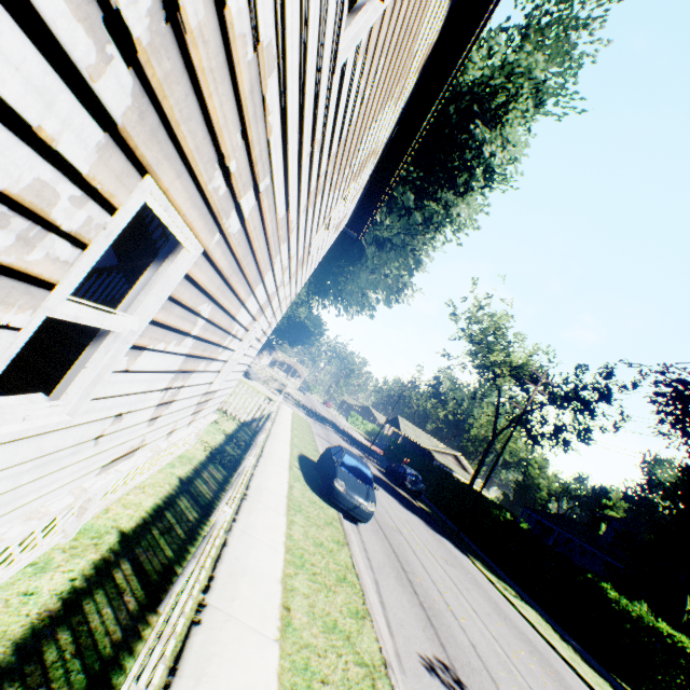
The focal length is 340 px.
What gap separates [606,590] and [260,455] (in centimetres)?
1605

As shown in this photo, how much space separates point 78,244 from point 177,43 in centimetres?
95

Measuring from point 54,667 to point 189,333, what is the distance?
9.95 ft

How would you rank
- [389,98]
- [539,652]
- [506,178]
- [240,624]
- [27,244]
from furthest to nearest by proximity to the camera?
[506,178] > [539,652] > [389,98] > [240,624] > [27,244]

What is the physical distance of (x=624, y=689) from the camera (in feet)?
39.8

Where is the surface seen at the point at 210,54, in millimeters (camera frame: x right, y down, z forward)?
(-625, -1353, 1606)

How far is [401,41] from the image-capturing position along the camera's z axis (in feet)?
13.9

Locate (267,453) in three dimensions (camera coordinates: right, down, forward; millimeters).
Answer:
(-2875, 4041, 12867)

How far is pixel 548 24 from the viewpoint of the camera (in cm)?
1759

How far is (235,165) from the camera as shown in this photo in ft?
7.93

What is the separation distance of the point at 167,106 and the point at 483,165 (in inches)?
785

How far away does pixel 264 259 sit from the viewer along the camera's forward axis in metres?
4.54

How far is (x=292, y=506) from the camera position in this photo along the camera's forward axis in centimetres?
934

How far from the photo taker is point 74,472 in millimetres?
3094

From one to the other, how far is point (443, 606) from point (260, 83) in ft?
38.9

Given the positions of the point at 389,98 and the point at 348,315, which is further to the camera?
the point at 348,315

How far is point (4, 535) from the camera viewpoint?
8.01 feet

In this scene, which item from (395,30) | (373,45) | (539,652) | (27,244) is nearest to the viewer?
(27,244)

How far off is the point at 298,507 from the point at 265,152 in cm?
908

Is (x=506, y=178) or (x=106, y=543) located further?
(x=506, y=178)

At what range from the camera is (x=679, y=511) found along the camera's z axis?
1672 cm

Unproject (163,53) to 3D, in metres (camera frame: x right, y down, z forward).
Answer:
(-0.73, -1.17, 1.38)

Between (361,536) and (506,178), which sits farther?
(506,178)
